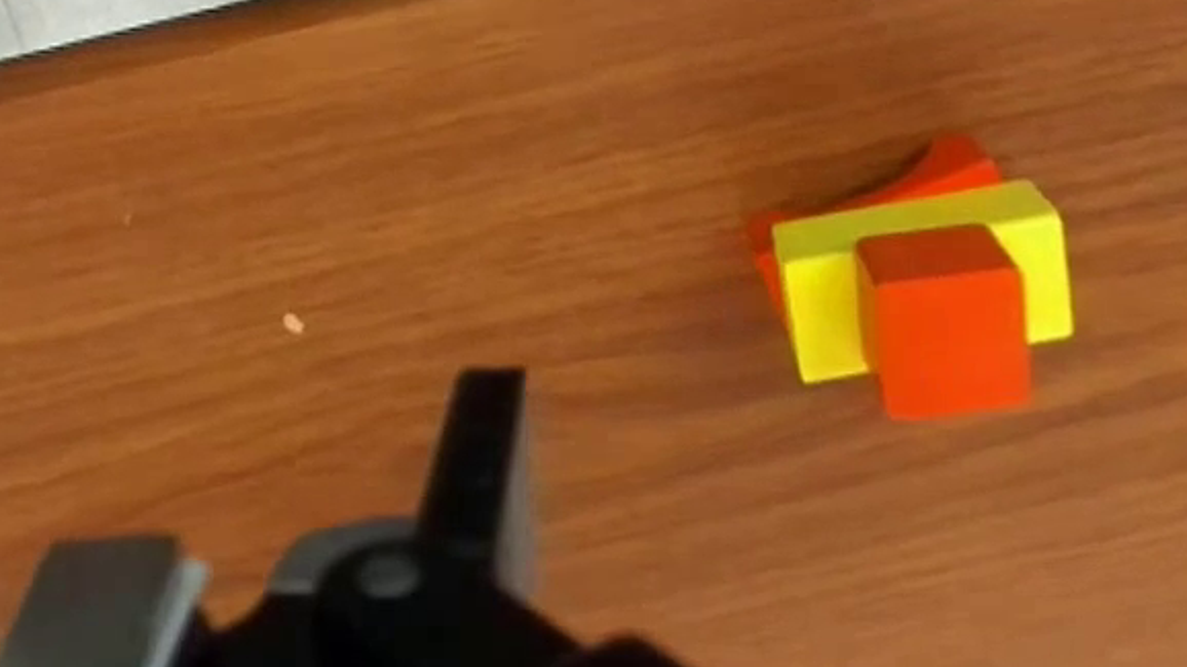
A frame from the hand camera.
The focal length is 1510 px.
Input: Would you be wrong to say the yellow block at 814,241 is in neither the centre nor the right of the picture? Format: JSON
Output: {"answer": "yes"}
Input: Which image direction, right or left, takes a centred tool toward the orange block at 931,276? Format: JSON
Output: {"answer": "right"}
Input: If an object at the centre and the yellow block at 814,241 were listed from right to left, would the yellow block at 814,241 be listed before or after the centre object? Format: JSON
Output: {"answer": "before"}
